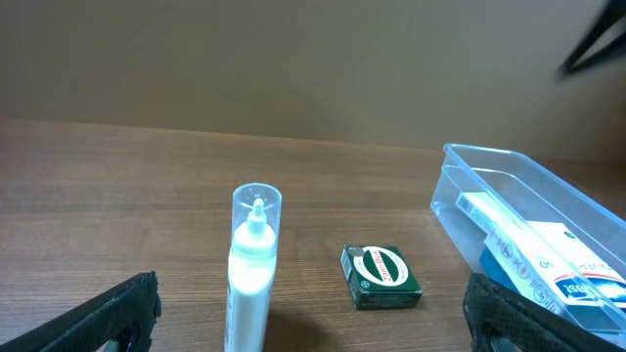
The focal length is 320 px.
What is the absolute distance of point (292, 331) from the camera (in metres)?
0.272

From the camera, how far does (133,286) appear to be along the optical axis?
0.272 feet

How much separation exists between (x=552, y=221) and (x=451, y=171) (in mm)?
140

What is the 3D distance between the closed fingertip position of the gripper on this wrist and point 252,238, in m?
0.090

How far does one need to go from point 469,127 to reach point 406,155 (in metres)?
0.173

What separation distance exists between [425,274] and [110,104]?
1.851ft

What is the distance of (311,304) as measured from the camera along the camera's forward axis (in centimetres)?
30.0

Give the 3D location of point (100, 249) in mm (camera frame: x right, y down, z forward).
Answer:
(-213, 73, 314)

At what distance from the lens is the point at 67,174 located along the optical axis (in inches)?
16.22

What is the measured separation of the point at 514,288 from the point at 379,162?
326mm

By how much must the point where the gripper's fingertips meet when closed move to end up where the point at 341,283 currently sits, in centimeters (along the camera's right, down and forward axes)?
(3.0, 7.6, 23.4)

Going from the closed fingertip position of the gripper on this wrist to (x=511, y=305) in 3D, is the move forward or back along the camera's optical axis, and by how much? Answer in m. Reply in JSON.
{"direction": "back", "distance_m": 0.022}

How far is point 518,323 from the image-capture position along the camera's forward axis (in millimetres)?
70

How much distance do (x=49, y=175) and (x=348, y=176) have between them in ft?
1.372

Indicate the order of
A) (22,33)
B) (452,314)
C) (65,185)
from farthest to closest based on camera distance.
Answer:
(22,33), (65,185), (452,314)

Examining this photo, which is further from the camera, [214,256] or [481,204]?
[481,204]

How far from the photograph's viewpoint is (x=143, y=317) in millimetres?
87

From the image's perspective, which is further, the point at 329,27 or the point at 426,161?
the point at 426,161

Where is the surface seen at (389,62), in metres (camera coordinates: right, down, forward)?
(0.141, -0.213, 0.586)

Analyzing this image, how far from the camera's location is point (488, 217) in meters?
0.351

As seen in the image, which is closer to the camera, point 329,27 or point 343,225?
point 343,225

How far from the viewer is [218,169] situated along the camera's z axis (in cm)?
48.5

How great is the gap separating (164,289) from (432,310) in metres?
0.258

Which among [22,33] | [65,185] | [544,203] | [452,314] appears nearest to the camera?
[452,314]

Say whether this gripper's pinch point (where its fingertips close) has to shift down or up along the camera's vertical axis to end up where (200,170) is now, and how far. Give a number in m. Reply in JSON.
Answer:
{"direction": "up", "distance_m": 0.043}

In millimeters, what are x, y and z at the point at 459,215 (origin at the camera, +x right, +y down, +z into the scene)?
(188, 50, 409)

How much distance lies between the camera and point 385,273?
0.314 m
